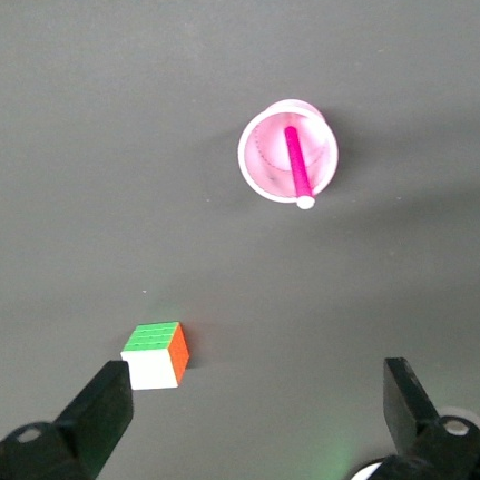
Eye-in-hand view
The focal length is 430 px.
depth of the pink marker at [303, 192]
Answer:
The camera is 39.5 cm from the pink marker at [303, 192].
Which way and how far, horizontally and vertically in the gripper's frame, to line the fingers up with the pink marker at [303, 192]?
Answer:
The in-plane displacement from the gripper axis to the pink marker at [303, 192] amounts to 2.5 cm right and 7.1 cm up.
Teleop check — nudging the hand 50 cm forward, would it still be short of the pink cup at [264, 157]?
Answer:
Nope
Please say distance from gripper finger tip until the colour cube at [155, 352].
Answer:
I estimate 41.2 cm.
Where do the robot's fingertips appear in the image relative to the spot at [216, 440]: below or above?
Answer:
The robot's fingertips appear above the spot at [216, 440] in the image.
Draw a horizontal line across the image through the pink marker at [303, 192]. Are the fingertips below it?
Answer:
Yep.
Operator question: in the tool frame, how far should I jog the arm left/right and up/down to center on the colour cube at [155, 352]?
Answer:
To line the gripper up with the colour cube at [155, 352] in its own frame, it should move 15.3 cm left and 12.9 cm down.
